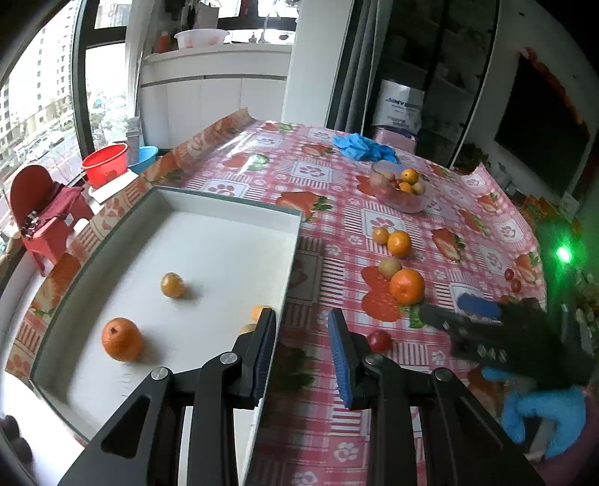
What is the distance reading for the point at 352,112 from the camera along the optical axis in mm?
1088

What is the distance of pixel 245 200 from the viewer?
264mm

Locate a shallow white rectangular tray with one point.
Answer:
(288, 261)

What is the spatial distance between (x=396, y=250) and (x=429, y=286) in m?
0.065

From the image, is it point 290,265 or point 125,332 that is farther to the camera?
point 290,265

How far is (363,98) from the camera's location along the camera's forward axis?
3.342ft

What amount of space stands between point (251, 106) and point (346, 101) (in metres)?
0.591

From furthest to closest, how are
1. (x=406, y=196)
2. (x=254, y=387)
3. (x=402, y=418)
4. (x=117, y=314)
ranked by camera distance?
(x=406, y=196)
(x=117, y=314)
(x=254, y=387)
(x=402, y=418)

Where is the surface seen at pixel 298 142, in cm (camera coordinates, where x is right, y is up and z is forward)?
(-0.7, 27.4, 51.2)

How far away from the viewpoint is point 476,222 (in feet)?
1.356

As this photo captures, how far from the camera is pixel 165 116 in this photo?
1.223m

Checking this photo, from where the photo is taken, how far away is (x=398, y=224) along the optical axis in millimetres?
338

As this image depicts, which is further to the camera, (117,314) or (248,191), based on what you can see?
(248,191)

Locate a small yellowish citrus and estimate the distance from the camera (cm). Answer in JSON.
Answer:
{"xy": [172, 285], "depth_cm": 18.2}

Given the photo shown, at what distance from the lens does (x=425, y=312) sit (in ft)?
0.549

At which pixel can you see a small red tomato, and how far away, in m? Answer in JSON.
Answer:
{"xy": [379, 340], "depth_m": 0.180}

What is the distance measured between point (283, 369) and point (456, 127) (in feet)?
6.664

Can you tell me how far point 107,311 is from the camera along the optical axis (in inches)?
6.42

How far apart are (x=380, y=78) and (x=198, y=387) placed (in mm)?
1504

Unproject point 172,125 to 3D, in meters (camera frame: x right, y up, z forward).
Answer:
(-0.941, 0.945, 1.284)
